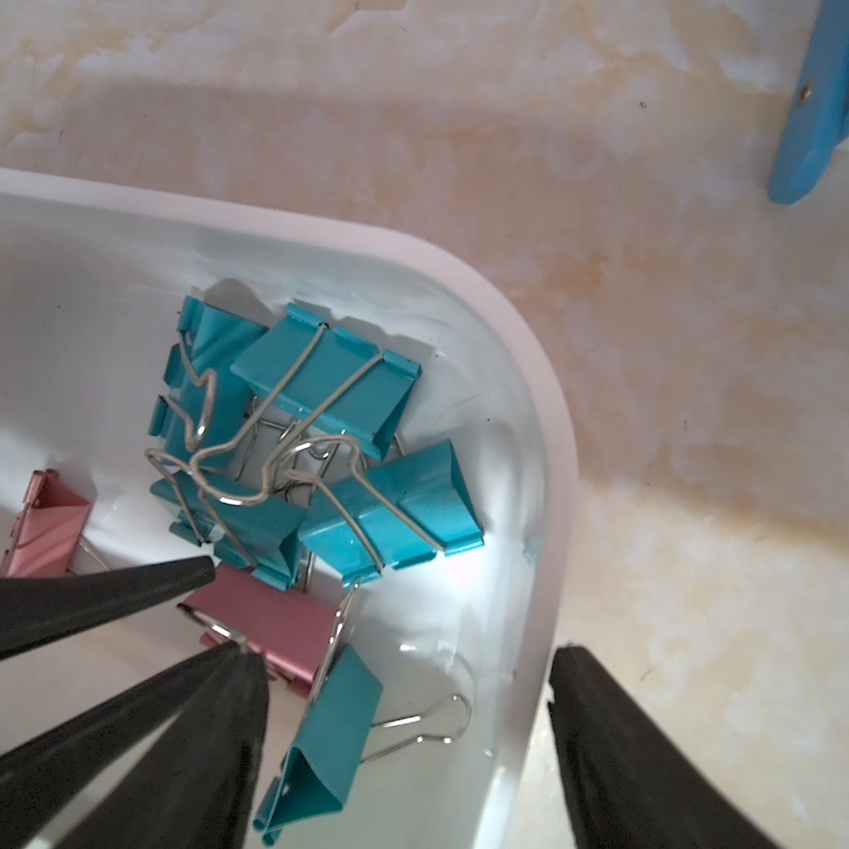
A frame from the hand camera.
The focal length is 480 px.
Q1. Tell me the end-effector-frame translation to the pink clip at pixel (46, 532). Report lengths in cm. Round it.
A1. Measured from the fingertips in the gripper's frame, the pink clip at pixel (46, 532) lies 15 cm left, 4 cm down and 9 cm forward.

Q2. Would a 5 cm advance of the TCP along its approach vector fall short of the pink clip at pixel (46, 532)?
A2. yes

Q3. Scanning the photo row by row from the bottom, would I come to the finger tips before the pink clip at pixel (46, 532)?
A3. Yes.

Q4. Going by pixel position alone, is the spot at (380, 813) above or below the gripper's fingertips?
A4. In the image, the spot at (380, 813) is below the gripper's fingertips.

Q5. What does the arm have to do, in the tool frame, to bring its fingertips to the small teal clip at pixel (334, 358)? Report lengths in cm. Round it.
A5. Shift 2 cm left, 3 cm up and 9 cm forward.

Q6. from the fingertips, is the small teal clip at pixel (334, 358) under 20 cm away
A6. yes

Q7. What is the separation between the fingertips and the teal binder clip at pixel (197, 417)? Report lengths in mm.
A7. It's 120 mm.

